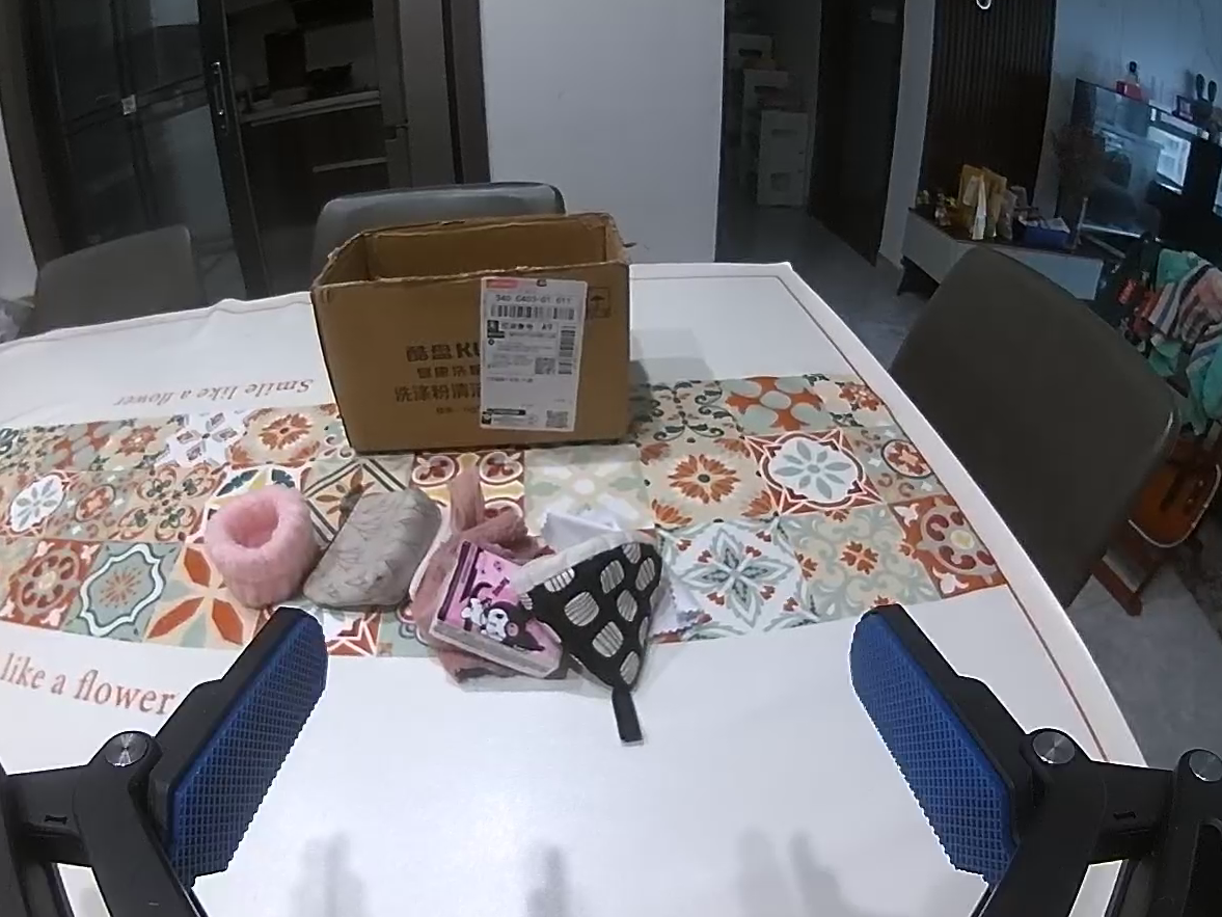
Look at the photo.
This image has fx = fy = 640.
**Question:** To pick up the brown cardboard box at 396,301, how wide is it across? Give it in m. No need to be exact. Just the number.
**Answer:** 0.23

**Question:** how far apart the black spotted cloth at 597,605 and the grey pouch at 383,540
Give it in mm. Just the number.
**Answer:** 152

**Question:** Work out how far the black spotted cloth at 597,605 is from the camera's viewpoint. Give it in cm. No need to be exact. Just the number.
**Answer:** 32

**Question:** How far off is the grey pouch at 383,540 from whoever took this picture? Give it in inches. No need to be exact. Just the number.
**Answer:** 15

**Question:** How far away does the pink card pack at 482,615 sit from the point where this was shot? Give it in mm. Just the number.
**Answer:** 323

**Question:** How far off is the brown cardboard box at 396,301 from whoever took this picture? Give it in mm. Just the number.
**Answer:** 434

